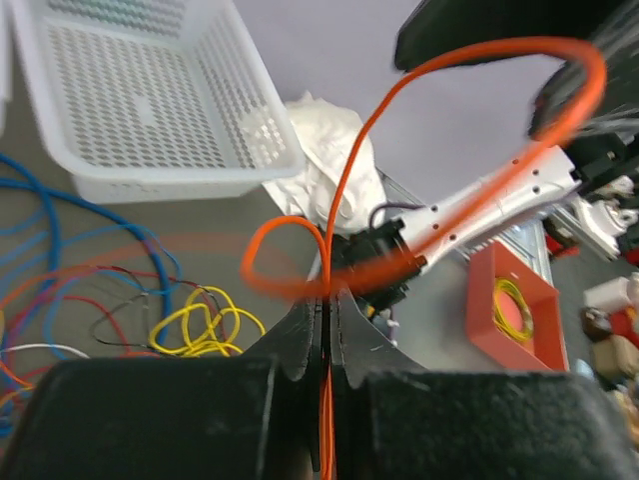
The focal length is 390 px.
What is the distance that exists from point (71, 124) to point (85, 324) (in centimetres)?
23.0

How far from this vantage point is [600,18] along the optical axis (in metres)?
0.14

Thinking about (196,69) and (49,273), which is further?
(196,69)

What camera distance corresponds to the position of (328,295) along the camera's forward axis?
0.13m

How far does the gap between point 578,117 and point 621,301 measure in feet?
9.74

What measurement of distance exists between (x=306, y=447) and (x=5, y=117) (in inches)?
19.57

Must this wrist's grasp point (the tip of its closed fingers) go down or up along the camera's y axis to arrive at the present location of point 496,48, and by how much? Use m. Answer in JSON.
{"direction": "up", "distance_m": 0.086}

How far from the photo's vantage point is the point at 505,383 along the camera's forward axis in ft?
0.11

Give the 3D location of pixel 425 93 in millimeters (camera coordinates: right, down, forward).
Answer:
(164, -238, 628)

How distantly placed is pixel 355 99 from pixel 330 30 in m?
0.12

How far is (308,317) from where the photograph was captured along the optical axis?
0.10m

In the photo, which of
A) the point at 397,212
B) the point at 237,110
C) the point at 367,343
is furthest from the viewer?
the point at 397,212

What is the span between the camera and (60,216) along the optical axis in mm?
384

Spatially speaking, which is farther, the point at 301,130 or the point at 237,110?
the point at 301,130

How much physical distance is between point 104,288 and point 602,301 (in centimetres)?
296.1

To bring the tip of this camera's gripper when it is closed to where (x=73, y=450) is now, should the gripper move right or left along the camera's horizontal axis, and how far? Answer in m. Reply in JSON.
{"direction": "left", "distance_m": 0.020}

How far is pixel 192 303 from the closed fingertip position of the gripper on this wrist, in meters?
0.31

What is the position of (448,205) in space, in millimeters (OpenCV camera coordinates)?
(134, -38, 420)

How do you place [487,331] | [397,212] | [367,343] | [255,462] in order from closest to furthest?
1. [255,462]
2. [367,343]
3. [487,331]
4. [397,212]

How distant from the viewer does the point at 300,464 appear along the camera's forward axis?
0.207 feet

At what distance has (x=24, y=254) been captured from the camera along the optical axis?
13.79 inches

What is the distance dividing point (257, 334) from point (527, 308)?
58.9cm

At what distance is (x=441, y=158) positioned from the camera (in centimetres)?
70.3

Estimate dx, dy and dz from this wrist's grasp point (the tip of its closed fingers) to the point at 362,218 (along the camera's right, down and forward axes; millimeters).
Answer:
(55, -52, 424)

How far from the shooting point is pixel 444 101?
2.065 ft

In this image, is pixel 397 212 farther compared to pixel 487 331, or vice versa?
pixel 397 212

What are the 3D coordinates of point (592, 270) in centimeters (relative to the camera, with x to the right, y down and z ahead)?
(205.7, 22.9, 296.3)
